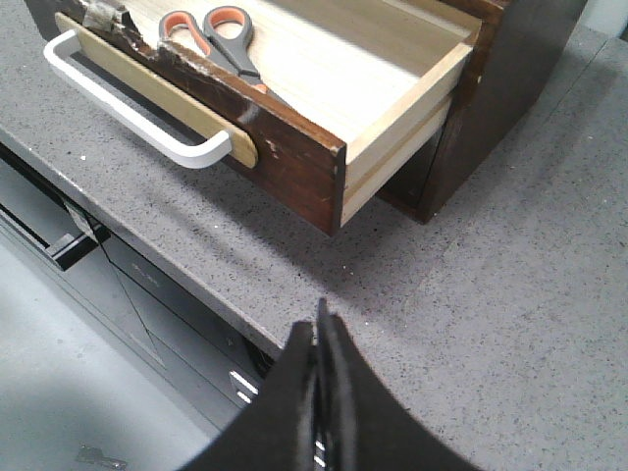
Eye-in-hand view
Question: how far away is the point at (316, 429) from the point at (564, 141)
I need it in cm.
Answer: 53.1 cm

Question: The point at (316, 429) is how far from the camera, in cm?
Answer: 8.6 cm

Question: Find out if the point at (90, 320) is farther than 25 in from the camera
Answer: yes

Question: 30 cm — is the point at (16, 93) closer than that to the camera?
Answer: no

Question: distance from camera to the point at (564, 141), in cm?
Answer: 52.5 cm

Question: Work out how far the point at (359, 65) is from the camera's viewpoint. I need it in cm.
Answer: 38.2 cm

